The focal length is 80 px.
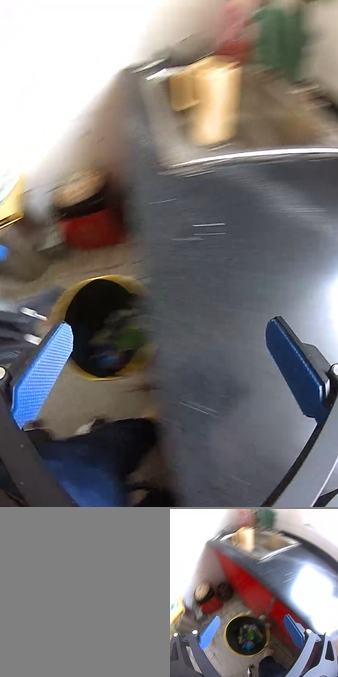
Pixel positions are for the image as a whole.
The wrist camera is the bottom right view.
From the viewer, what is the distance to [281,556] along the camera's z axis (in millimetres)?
304

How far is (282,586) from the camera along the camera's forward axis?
0.22 meters

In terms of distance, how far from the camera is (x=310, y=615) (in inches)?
6.45

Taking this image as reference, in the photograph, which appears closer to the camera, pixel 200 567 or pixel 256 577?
pixel 256 577

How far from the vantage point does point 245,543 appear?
0.51 m

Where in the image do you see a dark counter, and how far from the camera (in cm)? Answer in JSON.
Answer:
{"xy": [276, 563], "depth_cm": 27.5}

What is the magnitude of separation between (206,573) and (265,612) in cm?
80.3

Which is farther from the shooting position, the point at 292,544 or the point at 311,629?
the point at 292,544

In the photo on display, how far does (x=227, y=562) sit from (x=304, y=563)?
53.2 centimetres

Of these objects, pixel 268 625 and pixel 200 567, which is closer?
pixel 268 625

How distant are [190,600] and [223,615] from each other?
52.6 cm

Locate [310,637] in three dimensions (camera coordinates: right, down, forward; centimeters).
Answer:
(5.6, 4.4, 5.4)

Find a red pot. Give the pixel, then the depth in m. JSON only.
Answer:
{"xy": [210, 604], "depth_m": 0.843}

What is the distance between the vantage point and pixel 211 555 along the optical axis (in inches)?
28.58

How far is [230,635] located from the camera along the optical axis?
44.4cm

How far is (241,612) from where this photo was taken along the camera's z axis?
981mm

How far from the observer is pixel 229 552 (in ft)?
1.13

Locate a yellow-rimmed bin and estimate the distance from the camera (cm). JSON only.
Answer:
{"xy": [247, 635], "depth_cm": 53.8}

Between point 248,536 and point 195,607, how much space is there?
1.05 m

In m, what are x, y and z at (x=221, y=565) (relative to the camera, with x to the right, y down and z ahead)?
(-0.382, -0.325, 0.841)
